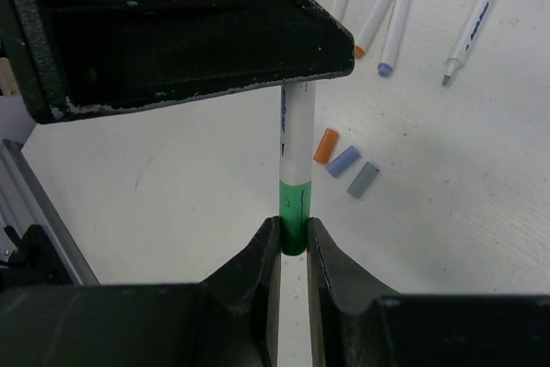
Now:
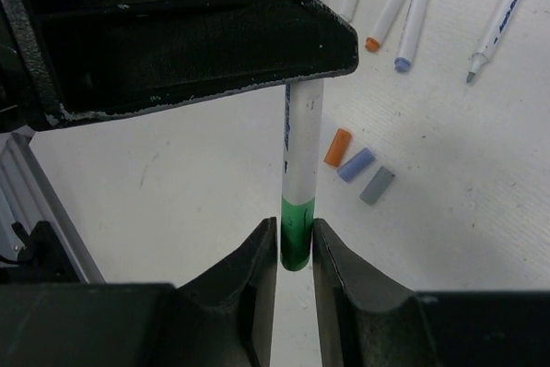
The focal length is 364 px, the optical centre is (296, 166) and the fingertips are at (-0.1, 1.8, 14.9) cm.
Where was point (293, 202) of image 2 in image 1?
[291, 183]
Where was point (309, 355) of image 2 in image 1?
[300, 342]
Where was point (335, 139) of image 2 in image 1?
[324, 138]
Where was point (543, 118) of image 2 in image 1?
[510, 116]
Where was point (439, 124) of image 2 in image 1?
[419, 122]
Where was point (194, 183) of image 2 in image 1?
[189, 184]
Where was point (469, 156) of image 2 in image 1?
[446, 151]
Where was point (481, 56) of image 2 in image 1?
[455, 61]
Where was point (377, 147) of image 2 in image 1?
[362, 145]
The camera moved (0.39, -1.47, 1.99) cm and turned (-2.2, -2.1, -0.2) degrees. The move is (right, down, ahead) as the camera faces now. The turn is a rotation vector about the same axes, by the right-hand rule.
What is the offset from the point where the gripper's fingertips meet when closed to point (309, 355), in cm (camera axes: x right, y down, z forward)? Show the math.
In image 1: (300, 342)
Lens distortion: small
With the camera's turn undone = (300, 342) rotated by (2.2, 2.1, 0.2) degrees = (313, 325)
Disparity in y = 325 - 355 = -30 px
Pixels from centre = 325 - 166 = 159 px
Depth = (focal length · move down - pixels from centre · move ahead) / disparity = (364 · (-1.47) - 159 · 1.99) / (-30) = (-535.08 - 316.41) / (-30) = -851.49 / (-30) = 28.4 cm
Right of the camera ≈ 1.0 cm
Down from the camera ≈ 14.9 cm
Offset = (right, down, depth) - fingertips = (1.0, 14.9, 28.4) - (-0.1, 1.8, 14.9) = (1.1, 13.1, 13.5) cm
Would closing now pinch that exact spot? no
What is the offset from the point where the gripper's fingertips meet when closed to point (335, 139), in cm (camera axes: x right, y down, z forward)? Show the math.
In image 1: (324, 138)
Lens distortion: small
With the camera's turn undone = (324, 138) rotated by (2.2, 2.1, 0.2) degrees = (338, 124)
Disparity in y = 124 - 139 = -15 px
Pixels from centre = 124 - 166 = -42 px
Depth = (focal length · move down - pixels from centre · move ahead) / disparity = (364 · (-1.47) - (-42) · 1.99) / (-15) = (-535.08 - (-83.58)) / (-15) = -451.5 / (-15) = 30.1 cm
Right of the camera = (x - centre x) · depth / focal length = (335 - 296) · 30.1 / 364 = 3.2 cm
Down from the camera = (y - centre y) · depth / focal length = (139 - 166) · 30.1 / 364 = -2.2 cm
Offset = (right, down, depth) - fingertips = (3.2, -2.2, 30.1) - (-0.1, 1.8, 14.9) = (3.3, -4.0, 15.2) cm
Would closing now pinch that exact spot? no
